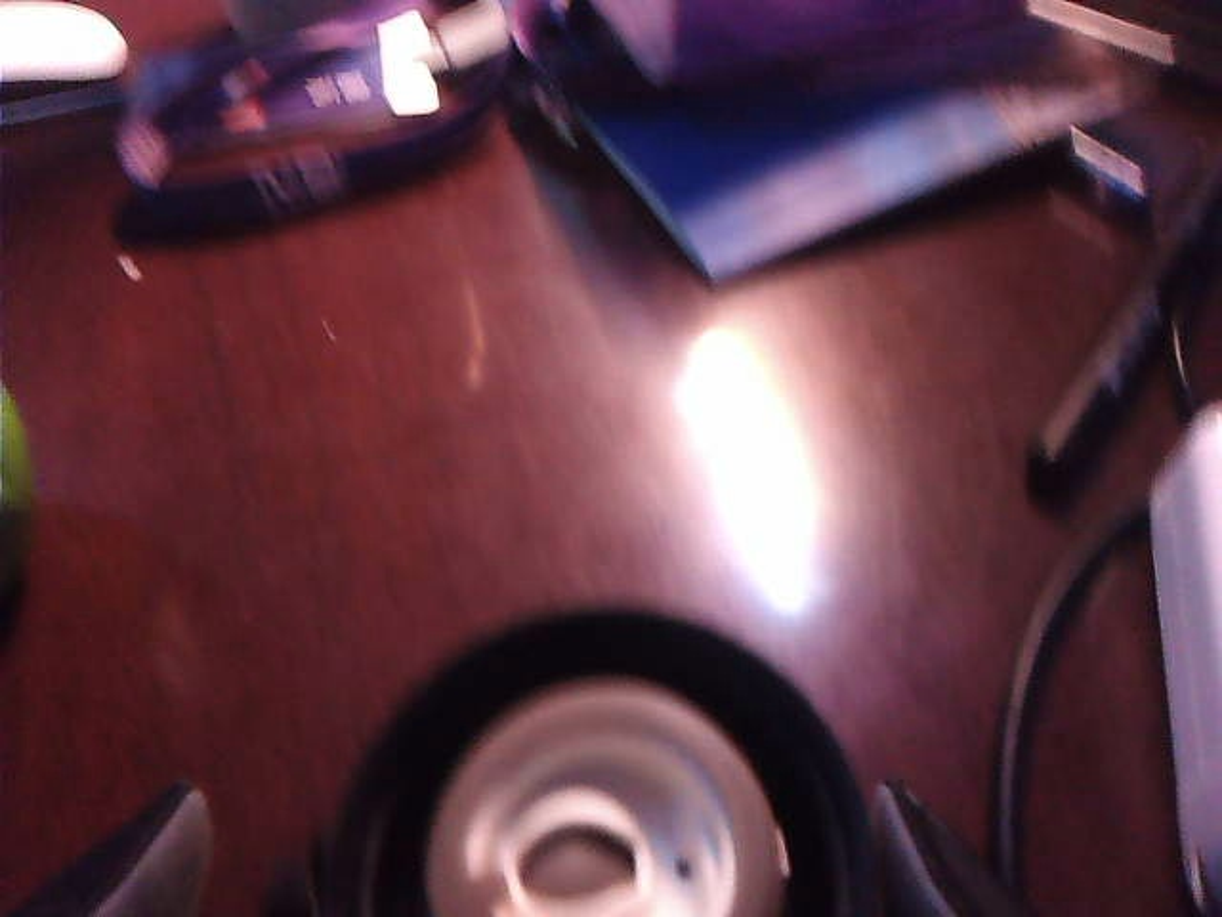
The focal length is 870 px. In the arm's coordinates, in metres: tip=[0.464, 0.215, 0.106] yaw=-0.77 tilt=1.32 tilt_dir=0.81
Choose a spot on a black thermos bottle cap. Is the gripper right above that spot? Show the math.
Black thermos bottle cap: at (598, 772)
Where the gripper would land: (547, 823)
Error right in the image ~ 0.006 m
Error up in the image ~ 0.006 m
Image right, in the arm's axes = (cos(yaw), sin(yaw)) = (cos(-0.77), sin(-0.77)) = (0.718, -0.696)
Image up, in the arm's axes = (-sin(yaw), cos(yaw)) = (0.696, 0.718)
Move = error right * image right + error up * image up = 0.006 * (0.718, -0.696) + 0.006 * (0.696, 0.718) = (0.008, 0.000) m
Goal = tip + move = (0.464, 0.215) + (0.008, 0.000) = (0.472, 0.215) m
Distance to move = sqrt(0.008**2 + 0.000**2) = 0.008 m
Lined up (within 0.02 m)? 0.008 < 0.02, so yes
